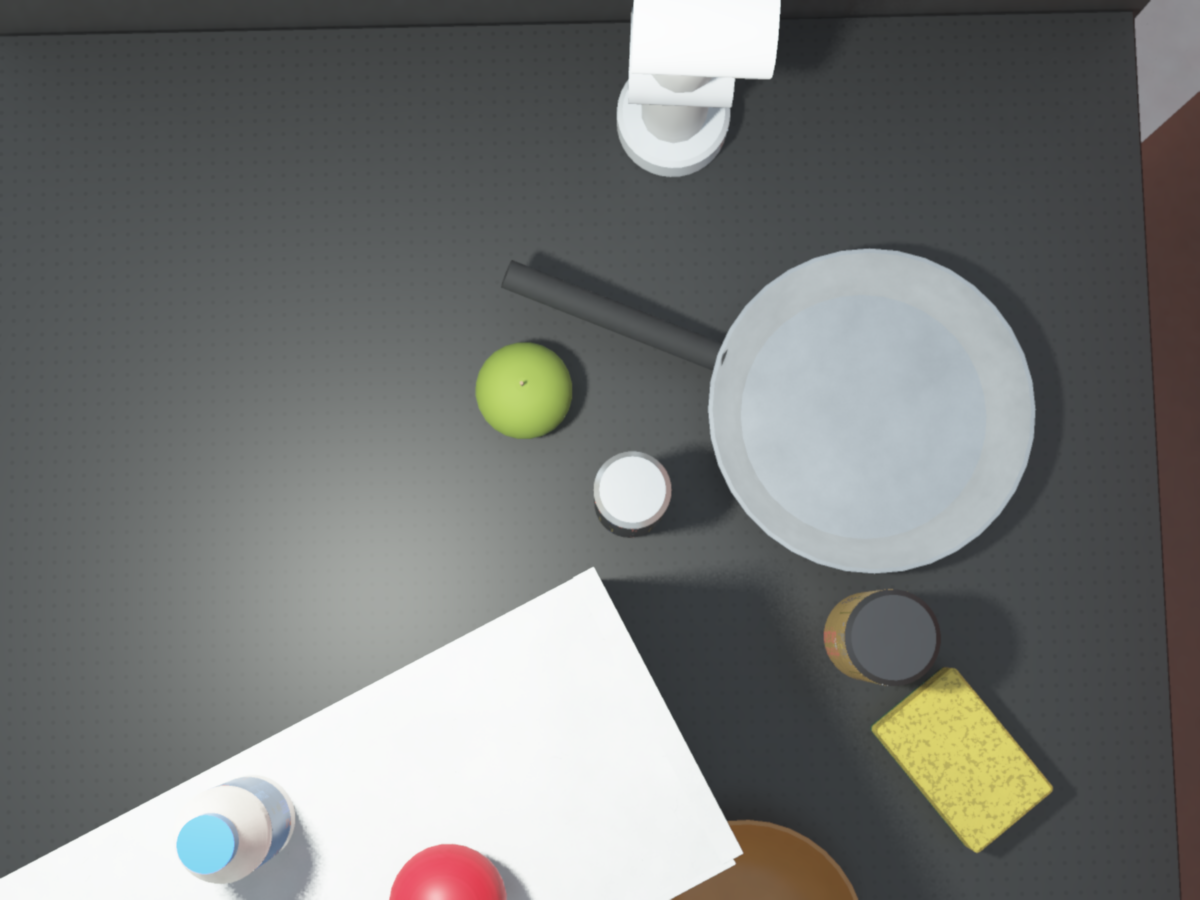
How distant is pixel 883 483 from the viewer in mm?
1343

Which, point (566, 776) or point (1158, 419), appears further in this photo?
point (1158, 419)

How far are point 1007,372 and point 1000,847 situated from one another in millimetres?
353

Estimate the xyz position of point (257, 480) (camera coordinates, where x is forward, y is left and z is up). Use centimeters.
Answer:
(134.7, 25.9, -2.3)

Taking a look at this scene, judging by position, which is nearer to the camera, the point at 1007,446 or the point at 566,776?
the point at 566,776

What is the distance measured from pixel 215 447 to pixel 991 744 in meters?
0.617

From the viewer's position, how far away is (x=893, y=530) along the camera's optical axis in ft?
4.394

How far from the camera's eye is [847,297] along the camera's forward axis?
1.357 metres

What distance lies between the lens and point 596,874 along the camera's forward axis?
3.417 ft

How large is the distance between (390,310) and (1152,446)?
23.16 inches

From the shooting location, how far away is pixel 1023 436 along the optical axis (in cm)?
131.0

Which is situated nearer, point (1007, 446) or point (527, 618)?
point (527, 618)

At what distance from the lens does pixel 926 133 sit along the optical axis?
1.373 meters

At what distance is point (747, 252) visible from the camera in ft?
4.476

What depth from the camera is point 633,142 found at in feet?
4.388

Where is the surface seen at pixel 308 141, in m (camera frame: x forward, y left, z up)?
(1.373, 0.225, 0.238)

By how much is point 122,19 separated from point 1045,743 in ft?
2.919
